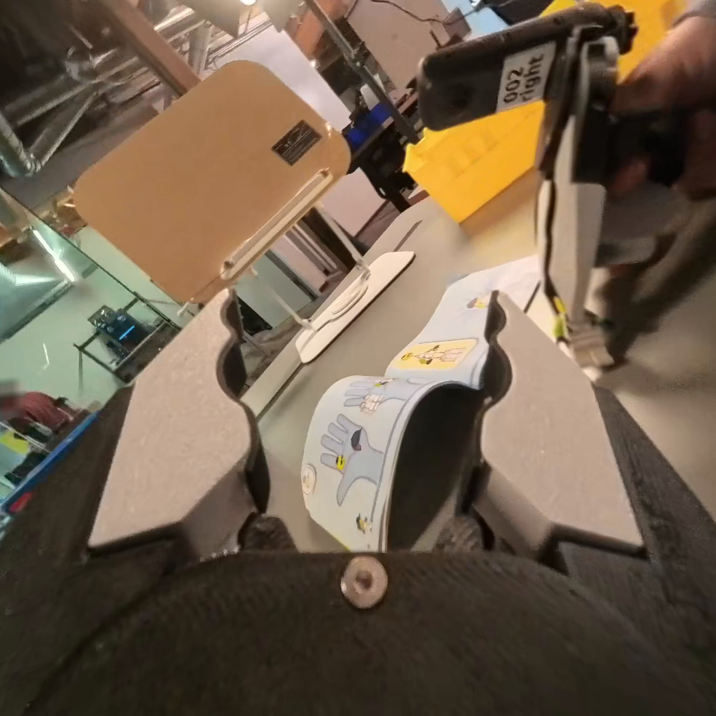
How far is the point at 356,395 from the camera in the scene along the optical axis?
255 mm

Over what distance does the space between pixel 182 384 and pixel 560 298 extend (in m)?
0.173

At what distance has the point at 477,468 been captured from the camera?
0.250 feet

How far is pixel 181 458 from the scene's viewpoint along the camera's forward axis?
7.4cm

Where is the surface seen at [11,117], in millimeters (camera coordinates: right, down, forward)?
(-2455, -1725, 2598)

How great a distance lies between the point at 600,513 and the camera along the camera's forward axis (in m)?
0.063

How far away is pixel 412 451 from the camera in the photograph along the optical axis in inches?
9.44

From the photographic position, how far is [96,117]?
339.2 cm

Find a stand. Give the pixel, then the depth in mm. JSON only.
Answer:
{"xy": [213, 181], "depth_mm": 508}

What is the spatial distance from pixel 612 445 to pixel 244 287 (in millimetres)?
5032

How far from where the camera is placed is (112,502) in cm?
6.7

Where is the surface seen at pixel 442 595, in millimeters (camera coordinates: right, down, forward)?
(11, 31, 51)

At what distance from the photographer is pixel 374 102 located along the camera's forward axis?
2080 mm

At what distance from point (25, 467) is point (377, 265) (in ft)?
12.932

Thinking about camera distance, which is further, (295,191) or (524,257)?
(295,191)

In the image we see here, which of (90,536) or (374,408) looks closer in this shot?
(90,536)

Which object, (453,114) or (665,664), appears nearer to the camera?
(665,664)

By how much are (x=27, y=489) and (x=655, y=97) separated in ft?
7.530
